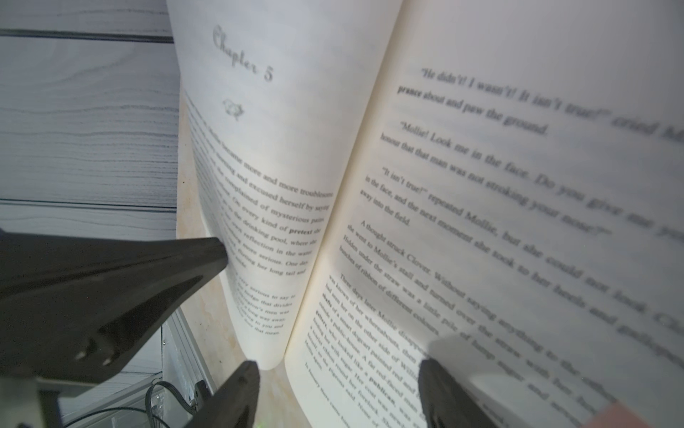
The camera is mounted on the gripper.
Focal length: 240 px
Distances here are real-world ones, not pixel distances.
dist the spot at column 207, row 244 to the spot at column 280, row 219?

They're about 4.3 centimetres apart.

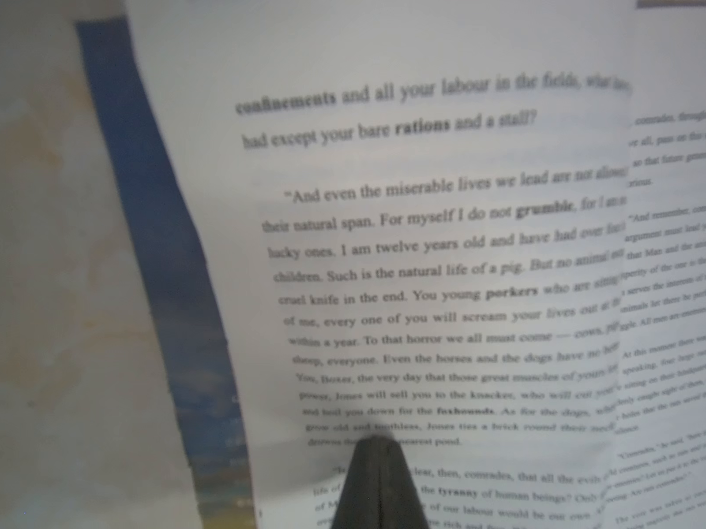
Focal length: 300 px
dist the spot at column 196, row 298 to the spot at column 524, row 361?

They're about 9.4 centimetres apart.

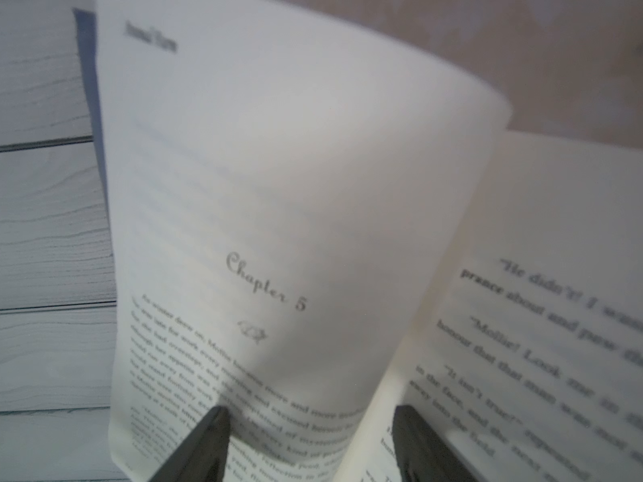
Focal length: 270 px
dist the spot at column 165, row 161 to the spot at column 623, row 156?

They're about 10.7 centimetres apart.

